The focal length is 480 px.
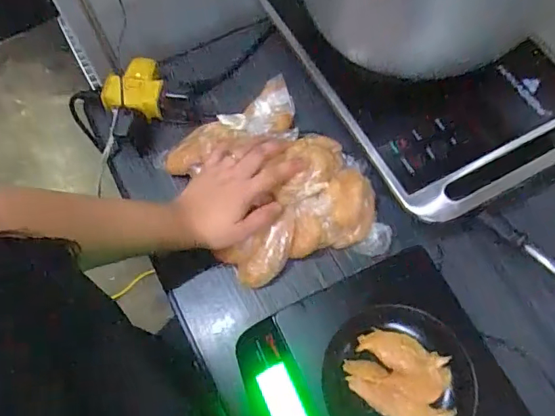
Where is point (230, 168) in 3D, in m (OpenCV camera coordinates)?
(-0.053, -0.044, 0.537)

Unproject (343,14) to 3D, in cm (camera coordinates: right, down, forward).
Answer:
(10.6, -30.9, 77.1)

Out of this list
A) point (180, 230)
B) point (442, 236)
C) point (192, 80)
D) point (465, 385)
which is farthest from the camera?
point (192, 80)

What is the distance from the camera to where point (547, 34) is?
591mm

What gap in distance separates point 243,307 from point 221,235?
9.3 centimetres

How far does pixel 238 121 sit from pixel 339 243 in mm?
196

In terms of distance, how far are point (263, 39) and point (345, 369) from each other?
19.39 inches

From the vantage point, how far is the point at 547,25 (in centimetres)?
58.3

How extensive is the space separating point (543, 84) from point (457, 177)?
17.4cm

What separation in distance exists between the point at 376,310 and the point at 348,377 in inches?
2.74

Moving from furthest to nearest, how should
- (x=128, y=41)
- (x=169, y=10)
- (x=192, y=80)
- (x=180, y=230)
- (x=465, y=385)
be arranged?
(x=128, y=41)
(x=169, y=10)
(x=192, y=80)
(x=180, y=230)
(x=465, y=385)

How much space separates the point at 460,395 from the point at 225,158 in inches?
13.23

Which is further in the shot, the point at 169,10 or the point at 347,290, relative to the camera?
the point at 169,10

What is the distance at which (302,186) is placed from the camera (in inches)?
21.61

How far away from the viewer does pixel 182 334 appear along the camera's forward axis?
21.43 inches

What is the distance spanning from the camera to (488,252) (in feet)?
1.854

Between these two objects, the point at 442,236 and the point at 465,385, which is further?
the point at 442,236

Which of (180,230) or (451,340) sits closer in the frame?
(451,340)

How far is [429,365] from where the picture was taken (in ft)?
1.483

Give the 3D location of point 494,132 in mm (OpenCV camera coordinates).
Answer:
(257, -89, 575)

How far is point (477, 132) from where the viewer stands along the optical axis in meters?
0.577

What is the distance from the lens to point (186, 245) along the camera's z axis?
0.527 m

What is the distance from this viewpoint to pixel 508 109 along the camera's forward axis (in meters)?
0.583
